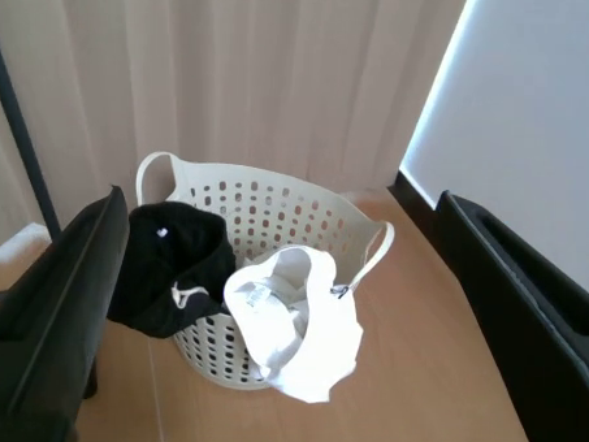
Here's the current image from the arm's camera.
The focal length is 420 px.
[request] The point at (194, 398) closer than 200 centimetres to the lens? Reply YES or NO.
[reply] YES
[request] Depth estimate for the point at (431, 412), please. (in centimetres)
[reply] 92.2
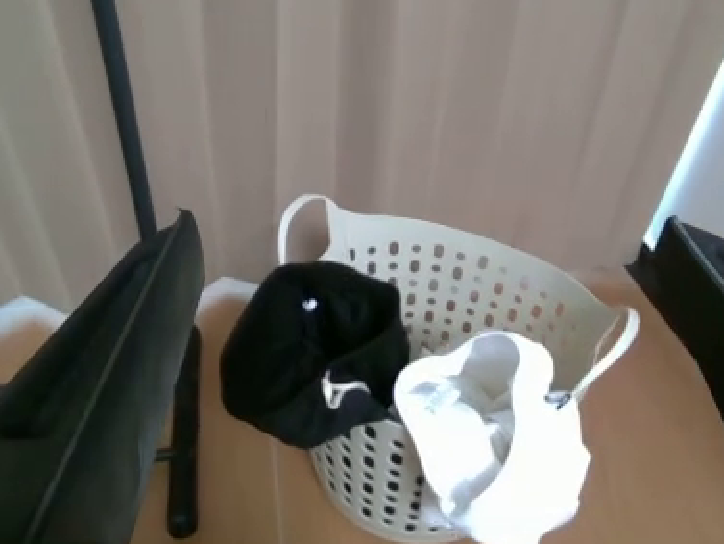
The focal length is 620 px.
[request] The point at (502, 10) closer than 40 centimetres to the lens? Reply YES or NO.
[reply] NO
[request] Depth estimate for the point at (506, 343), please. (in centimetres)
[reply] 67.9
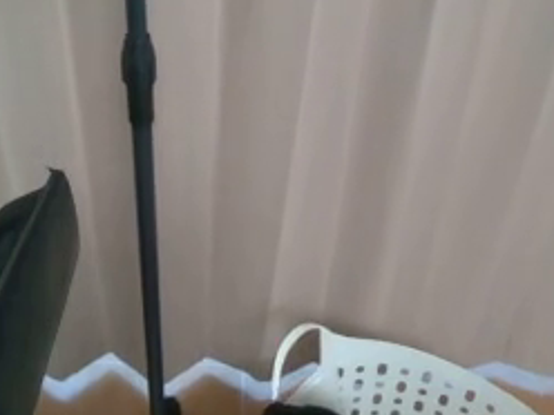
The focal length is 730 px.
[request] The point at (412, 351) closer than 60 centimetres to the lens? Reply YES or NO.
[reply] NO
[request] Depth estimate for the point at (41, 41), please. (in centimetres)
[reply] 102.4
